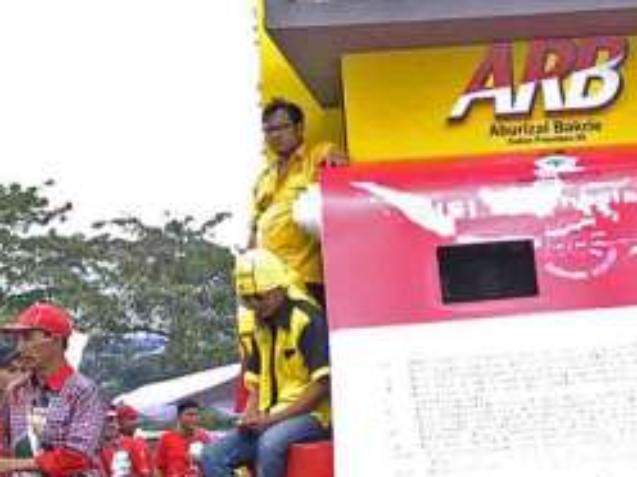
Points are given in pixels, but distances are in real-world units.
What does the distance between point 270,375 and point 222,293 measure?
55.4m

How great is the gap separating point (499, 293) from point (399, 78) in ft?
3.66

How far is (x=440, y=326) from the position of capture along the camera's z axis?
7737 millimetres

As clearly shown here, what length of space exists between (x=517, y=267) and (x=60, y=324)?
1.79m

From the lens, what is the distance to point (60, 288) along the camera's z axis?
190 ft

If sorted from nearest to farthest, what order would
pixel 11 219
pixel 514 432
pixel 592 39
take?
pixel 514 432 → pixel 592 39 → pixel 11 219

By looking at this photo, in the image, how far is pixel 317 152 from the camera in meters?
9.07

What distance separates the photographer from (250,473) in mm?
8676

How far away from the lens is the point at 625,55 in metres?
8.65

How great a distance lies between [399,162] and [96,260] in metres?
51.7

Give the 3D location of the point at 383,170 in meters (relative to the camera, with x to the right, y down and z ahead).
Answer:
(0.24, -0.25, 8.31)

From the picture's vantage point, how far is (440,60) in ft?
28.4

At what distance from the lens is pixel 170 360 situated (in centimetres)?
6273

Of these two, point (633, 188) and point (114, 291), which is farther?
point (114, 291)

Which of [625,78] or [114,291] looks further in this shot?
[114,291]

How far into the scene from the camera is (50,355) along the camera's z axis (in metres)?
8.58

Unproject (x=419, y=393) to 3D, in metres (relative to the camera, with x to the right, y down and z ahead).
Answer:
(0.33, 0.51, 7.47)

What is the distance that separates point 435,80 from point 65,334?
1.68 meters

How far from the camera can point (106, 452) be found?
8.97 metres

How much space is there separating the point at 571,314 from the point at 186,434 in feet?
40.6

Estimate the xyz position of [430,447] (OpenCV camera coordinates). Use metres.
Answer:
(0.35, 0.66, 7.22)

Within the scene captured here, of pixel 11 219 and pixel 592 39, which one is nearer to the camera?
pixel 592 39

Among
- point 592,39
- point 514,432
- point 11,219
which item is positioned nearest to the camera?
point 514,432
